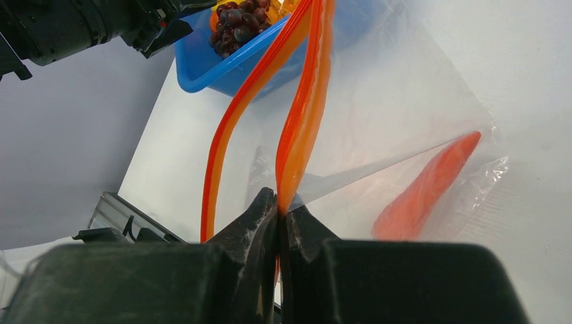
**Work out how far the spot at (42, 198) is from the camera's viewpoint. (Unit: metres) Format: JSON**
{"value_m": 0.592}

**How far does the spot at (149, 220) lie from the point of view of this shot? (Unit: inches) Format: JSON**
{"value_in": 22.6}

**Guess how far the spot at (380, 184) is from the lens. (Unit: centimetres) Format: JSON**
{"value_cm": 34.7}

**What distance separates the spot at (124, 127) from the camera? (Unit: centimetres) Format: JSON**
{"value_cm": 67.3}

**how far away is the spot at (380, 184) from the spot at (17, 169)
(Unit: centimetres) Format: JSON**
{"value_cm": 65.3}

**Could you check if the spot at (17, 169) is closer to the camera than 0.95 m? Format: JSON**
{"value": true}

